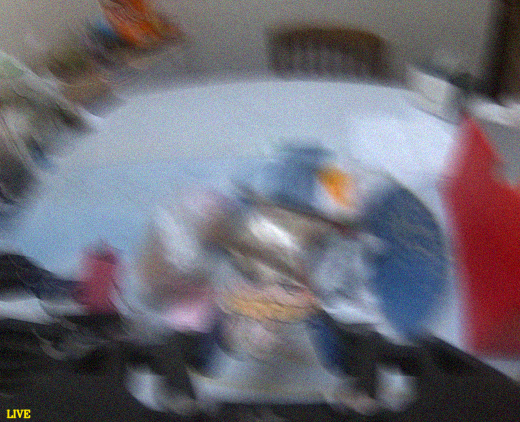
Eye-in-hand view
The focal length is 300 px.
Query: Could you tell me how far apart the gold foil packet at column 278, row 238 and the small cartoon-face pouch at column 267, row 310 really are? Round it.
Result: 11 centimetres.
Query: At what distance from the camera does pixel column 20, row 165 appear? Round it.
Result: 40 centimetres.
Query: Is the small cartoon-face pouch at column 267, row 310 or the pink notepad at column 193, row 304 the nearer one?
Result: The small cartoon-face pouch.
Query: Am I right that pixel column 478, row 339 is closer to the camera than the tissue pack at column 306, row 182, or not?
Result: Yes.
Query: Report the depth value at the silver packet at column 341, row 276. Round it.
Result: 23 centimetres.
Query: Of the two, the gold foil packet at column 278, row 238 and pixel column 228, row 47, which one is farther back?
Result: Pixel column 228, row 47.
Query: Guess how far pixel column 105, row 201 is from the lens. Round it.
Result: 37 centimetres.
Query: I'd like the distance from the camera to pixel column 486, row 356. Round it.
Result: 18 centimetres.
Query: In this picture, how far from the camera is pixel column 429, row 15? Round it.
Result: 88 centimetres.
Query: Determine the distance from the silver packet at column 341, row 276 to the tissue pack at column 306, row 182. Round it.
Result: 8 centimetres.
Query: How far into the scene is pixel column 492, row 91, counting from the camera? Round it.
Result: 222 centimetres.
